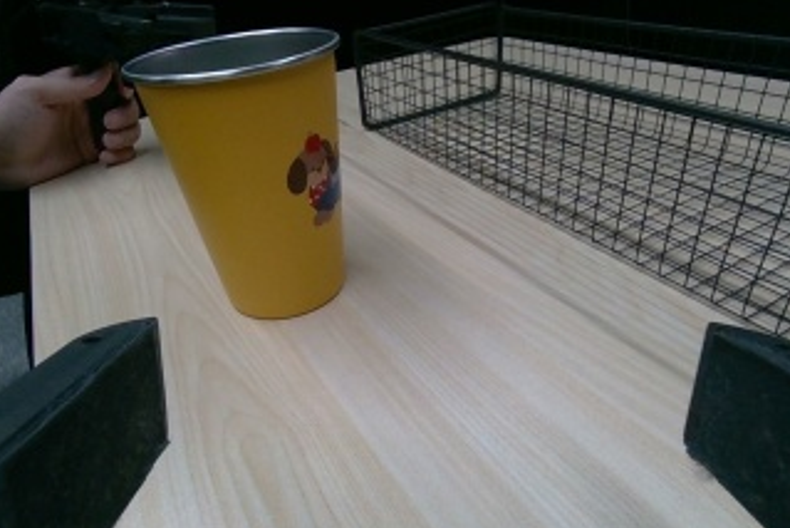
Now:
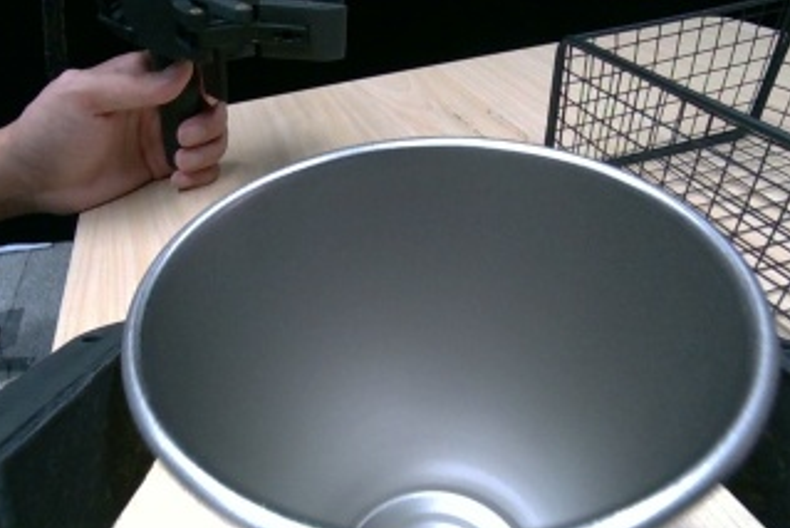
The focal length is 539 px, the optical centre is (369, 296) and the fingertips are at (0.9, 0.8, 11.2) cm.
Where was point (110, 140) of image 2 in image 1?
[53, 126]
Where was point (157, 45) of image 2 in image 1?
[90, 50]
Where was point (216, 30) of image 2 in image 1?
[131, 35]
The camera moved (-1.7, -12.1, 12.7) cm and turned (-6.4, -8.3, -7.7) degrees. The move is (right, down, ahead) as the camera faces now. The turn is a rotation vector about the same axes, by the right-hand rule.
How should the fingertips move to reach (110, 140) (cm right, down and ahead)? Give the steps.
Match in image 1: (53, 126)
Lens distortion: small
Corrected for the turn = (53, 126) rotated by (6.4, 8.3, 7.7) degrees = (167, 36)
Parallax in y = 36 − 140 = -104 px
Pixels from centre = 36 − 296 = -260 px
Depth = (focal length × move down − pixels from centre × move ahead) ÷ parallax = (539 × (-12.1) − (-260) × 12.7) ÷ (-104) = (-6521.9 − (-3302)) ÷ (-104) = -3219.9 ÷ (-104) = 31.0 cm
Right of the camera ≈ -15.0 cm
Down from the camera ≈ -9.1 cm
Offset = (right, down, depth) − fingertips = (-15.0, -9.1, 31.0) − (0.9, 0.8, 11.2) = (-15.9, -9.9, 19.8) cm
Between the fingers? no
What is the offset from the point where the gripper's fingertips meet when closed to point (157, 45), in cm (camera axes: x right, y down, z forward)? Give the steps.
Match in image 1: (90, 50)
Lens distortion: small
Corrected for the turn = (90, 50) rotated by (6.4, 8.3, 7.7) degrees = (207, -41)
Parallax in y = -41 − 45 = -86 px
Pixels from centre = -41 − 296 = -337 px
Depth = (focal length × move down − pixels from centre × move ahead) ÷ parallax = (539 × (-12.1) − (-337) × 12.7) ÷ (-86) = (-6521.9 − (-4279.9)) ÷ (-86) = -2242 ÷ (-86) = 26.1 cm
Right of the camera = (x − centre x) × depth ÷ focal length = (157 − 369) × 26.1 ÷ 539 = -10.3 cm
Down from the camera = (y − centre y) × depth ÷ focal length = (45 − 296) × 26.1 ÷ 539 = -12.2 cm
Offset = (right, down, depth) − fingertips = (-10.3, -12.2, 26.1) − (0.9, 0.8, 11.2) = (-11.2, -13.0, 14.9) cm
Between the fingers? no
